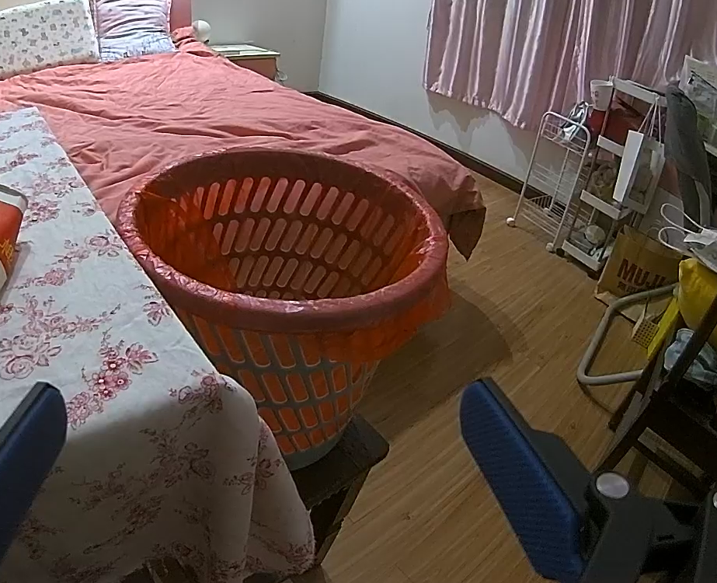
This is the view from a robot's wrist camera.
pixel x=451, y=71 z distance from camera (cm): 248.1
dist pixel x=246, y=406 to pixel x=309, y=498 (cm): 30.9
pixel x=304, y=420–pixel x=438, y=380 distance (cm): 93.7
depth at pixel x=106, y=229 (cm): 30.5
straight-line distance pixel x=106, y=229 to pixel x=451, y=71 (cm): 258.7
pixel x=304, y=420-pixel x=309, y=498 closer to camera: pixel x=304, y=420
